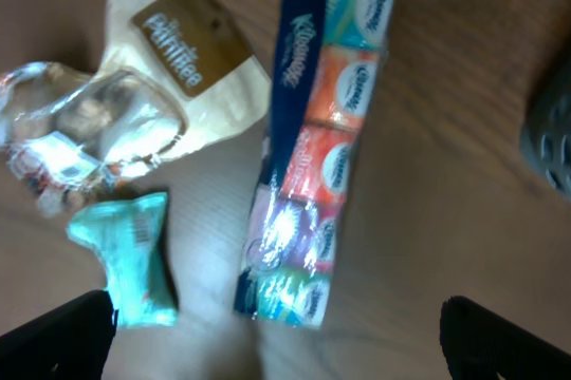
> Work out how far the gripper fingertips are from the pasta packet located at [86, 130].
24.2 cm
> Work out how far the gripper fingertips are from the green coffee packet located at [116, 227].
23.3 cm
